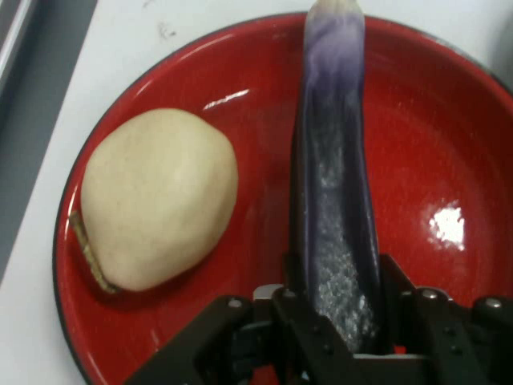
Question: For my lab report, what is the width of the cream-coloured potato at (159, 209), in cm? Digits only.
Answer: 8.4

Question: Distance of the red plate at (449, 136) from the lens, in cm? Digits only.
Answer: 26.2

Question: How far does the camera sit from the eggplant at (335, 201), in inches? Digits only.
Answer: 7.3

